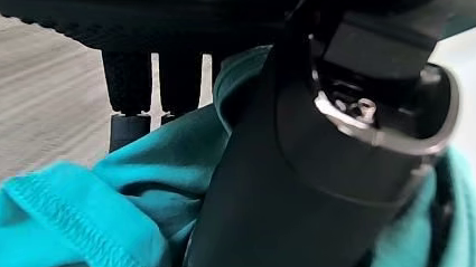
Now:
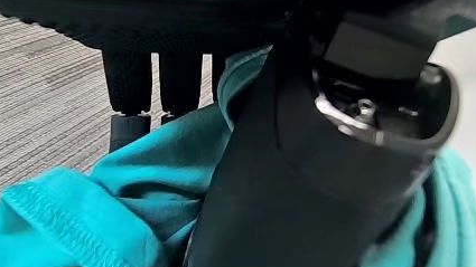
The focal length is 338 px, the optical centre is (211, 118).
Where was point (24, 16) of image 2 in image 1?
on the gripper
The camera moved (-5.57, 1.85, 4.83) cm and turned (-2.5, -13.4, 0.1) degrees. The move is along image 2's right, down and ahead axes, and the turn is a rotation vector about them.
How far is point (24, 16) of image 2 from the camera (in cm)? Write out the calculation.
Match in image 1: it moves with the camera, so can't triangulate
Estimated depth ≈ 6.0 cm
